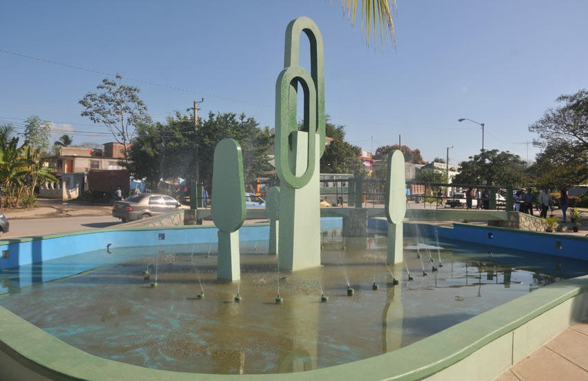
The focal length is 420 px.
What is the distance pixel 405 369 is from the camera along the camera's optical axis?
2.85 m

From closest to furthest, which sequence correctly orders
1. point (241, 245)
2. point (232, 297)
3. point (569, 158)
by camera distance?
point (232, 297), point (241, 245), point (569, 158)

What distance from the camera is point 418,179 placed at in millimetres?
62500

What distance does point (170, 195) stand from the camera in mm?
38312

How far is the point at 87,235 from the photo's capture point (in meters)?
11.3

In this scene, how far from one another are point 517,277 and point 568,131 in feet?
70.2

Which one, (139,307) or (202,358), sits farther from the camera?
(139,307)

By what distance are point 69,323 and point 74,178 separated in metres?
45.1

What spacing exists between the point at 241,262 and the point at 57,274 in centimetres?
389

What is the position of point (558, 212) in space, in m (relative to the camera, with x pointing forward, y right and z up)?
(30.28, 19.22, -1.58)

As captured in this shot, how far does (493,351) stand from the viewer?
12.0ft

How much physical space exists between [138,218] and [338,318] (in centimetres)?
1517

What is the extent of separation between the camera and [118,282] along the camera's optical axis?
25.8ft

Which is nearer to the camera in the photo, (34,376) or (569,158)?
(34,376)

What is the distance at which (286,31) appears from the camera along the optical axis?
9359 millimetres

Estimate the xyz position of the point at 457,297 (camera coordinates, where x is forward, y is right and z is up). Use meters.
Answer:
(6.92, 2.71, -1.77)

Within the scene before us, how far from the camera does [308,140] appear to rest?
9531 millimetres

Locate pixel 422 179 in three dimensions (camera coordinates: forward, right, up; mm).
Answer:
(60281, 18553, 1650)

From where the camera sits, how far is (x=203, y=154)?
1347 inches

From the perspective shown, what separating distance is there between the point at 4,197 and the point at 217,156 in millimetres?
25516

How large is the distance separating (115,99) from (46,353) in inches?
1768

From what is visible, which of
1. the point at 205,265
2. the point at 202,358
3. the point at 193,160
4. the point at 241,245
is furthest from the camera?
the point at 193,160
